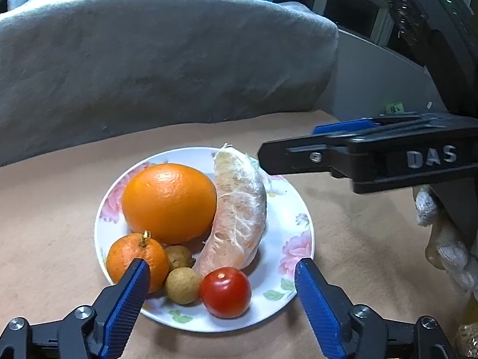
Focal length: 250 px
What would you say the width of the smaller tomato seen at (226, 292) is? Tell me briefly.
I'd say 3.0 centimetres.
